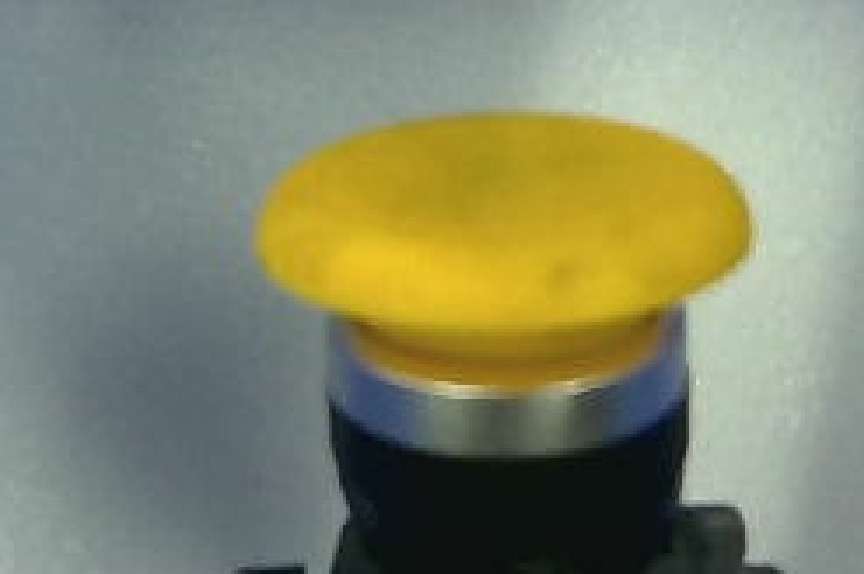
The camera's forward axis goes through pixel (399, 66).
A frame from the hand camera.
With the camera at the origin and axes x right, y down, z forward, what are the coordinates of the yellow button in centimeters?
(0.8, 1.4, 13.5)

